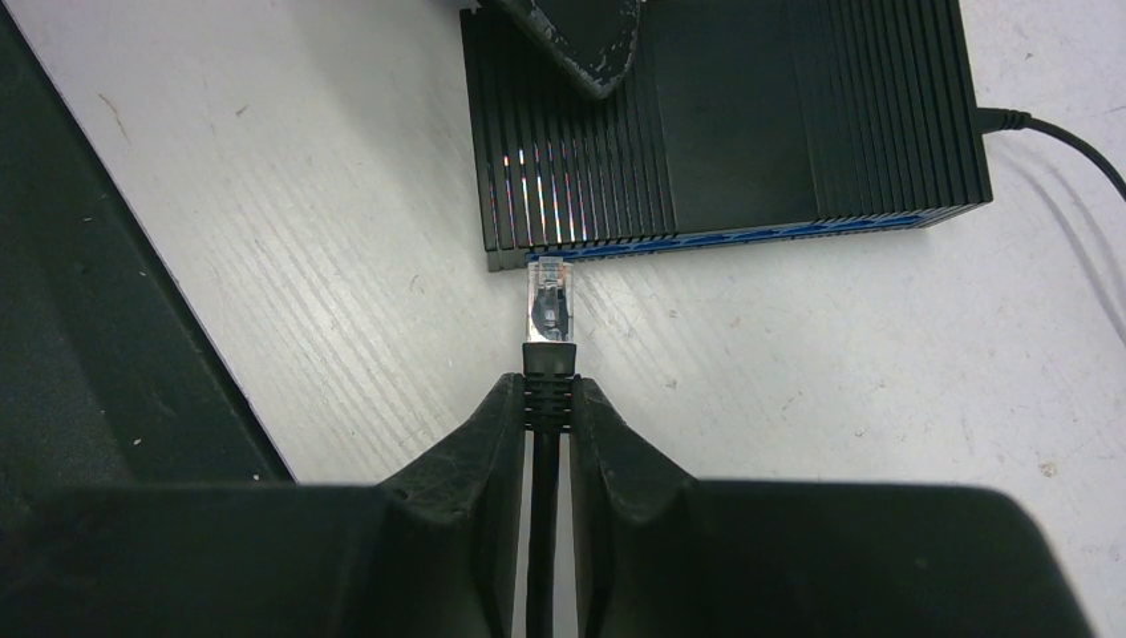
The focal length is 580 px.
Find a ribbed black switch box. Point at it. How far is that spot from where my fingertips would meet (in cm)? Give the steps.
Where the fingertips would meet: at (547, 389), depth ≈ 14.9 cm
Ribbed black switch box: at (784, 129), depth ≈ 15.4 cm
Ahead = object depth - fingertip depth = 15.4 - 14.9 = 0.5 cm
Right of the fingertips ≈ 6.3 cm
Down from the fingertips ≈ -6.9 cm
Total distance = sqrt(ahead^2 + right^2 + down^2) = sqrt(0.5^2 + 6.3^2 + (-6.9)^2) = 9.4 cm
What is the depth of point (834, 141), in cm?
15.4
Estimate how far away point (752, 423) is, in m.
0.173
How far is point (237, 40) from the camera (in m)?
0.173
